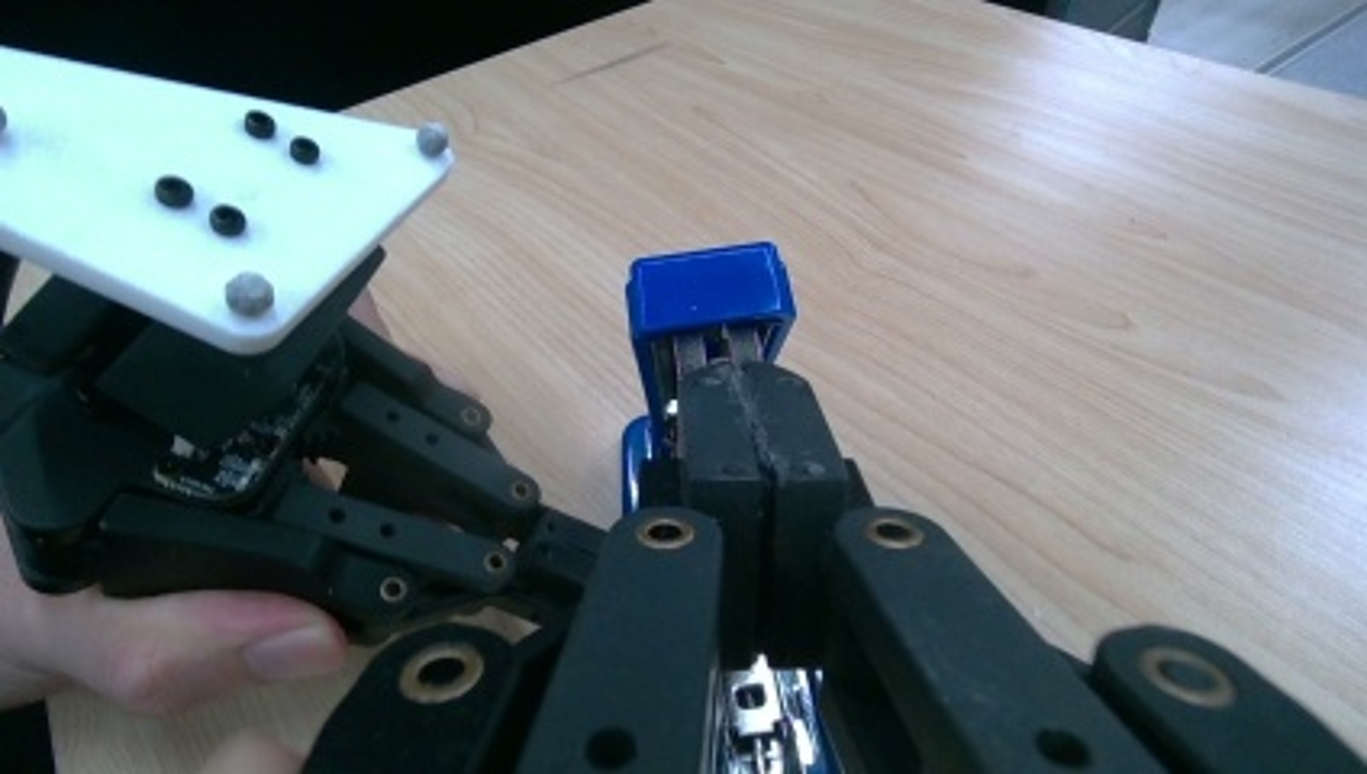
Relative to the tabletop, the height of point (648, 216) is 0.0 centimetres.
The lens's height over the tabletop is 18.8 centimetres.
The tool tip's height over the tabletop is 10.0 centimetres.
